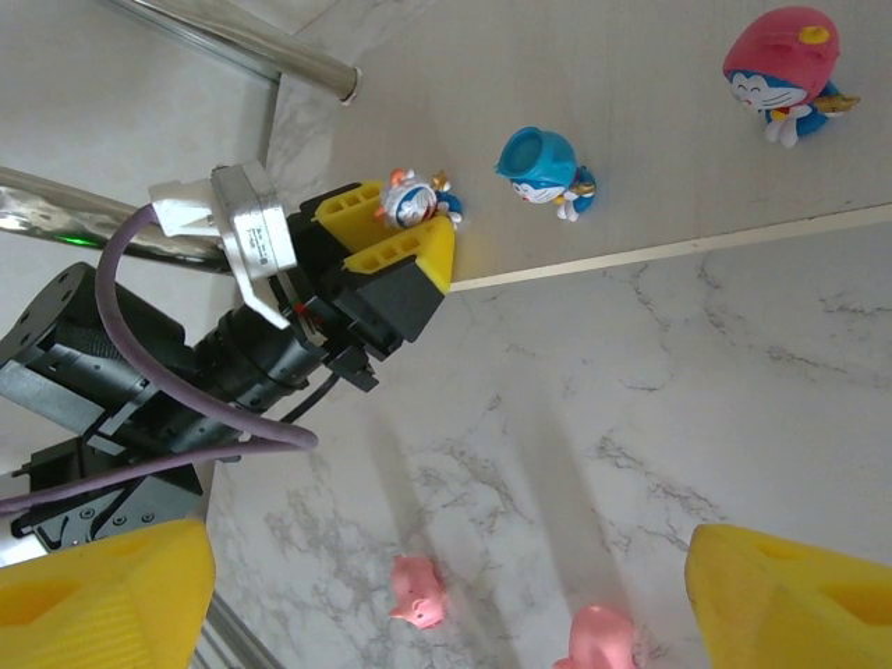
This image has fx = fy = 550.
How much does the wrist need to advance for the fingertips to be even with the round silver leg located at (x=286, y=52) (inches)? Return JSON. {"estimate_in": 14.6}
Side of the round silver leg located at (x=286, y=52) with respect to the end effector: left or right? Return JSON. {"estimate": "left"}
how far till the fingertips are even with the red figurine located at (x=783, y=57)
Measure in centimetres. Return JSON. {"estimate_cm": 10.5}
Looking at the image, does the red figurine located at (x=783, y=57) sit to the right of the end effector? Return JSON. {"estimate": true}
